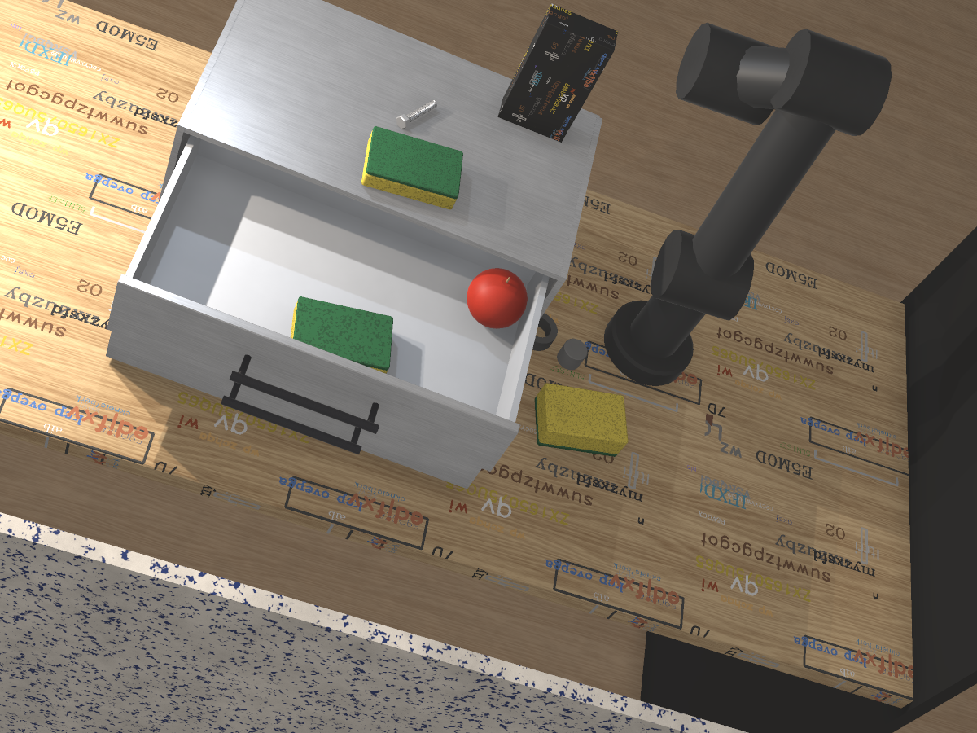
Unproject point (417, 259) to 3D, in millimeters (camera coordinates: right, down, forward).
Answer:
(-88, -132, 1806)

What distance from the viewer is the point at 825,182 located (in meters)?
3.726

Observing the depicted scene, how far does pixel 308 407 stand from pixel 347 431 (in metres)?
0.154

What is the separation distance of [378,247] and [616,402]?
37.0 centimetres

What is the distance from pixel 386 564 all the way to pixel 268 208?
1121 millimetres

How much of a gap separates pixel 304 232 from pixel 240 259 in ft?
0.309

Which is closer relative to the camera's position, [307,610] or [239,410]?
[307,610]

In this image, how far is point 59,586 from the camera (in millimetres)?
1495

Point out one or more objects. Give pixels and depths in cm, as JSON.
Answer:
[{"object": "bolt", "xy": [414, 115], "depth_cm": 177.4}, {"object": "box", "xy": [558, 72], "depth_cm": 176.0}]

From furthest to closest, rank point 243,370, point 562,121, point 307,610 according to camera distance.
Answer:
point 562,121
point 243,370
point 307,610

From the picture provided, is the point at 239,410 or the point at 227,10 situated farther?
the point at 227,10

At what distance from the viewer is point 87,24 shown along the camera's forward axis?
77.96 inches

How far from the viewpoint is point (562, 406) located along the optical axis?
185.9 cm

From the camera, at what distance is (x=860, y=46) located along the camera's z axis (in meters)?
4.078

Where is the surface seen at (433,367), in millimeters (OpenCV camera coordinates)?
(-65, 1, 1728)

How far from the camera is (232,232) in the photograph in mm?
1734

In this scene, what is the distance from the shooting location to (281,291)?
5.619 feet

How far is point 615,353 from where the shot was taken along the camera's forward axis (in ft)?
6.435
